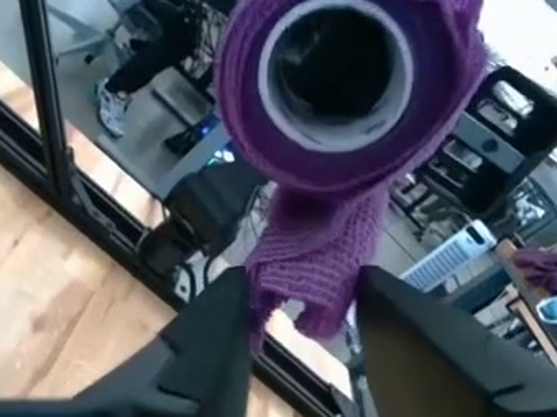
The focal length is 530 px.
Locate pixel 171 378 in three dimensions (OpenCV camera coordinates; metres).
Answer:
(-0.013, 0.020, 0.061)

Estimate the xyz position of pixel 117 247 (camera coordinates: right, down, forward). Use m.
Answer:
(-0.189, 0.045, 0.611)

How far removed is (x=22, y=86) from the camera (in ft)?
2.288

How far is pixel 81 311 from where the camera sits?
521 mm

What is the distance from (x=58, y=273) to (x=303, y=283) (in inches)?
19.05

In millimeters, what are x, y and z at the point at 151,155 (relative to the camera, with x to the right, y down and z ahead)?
(-610, -256, 2516)

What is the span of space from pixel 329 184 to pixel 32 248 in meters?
0.492

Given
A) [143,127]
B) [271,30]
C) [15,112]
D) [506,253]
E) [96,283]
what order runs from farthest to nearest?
1. [143,127]
2. [506,253]
3. [15,112]
4. [96,283]
5. [271,30]

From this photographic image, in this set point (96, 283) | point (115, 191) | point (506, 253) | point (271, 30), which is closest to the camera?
point (271, 30)

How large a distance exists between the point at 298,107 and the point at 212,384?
6.8 centimetres

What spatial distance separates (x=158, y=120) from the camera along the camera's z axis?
285.0 centimetres

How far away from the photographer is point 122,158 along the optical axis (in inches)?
89.92

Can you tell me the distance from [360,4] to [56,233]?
1.759 feet

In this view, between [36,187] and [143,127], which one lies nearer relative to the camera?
[36,187]

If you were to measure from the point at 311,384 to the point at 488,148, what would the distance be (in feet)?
1.922

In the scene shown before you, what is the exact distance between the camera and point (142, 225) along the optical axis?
0.670 metres

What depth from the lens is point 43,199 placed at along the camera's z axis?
1.914 feet

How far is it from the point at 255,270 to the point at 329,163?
0.085ft

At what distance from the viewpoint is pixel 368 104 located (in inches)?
4.56

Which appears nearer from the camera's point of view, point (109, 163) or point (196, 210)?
point (196, 210)

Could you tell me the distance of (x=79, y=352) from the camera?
0.485 metres

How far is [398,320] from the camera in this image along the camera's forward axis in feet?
0.271

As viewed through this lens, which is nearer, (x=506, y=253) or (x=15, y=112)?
(x=15, y=112)
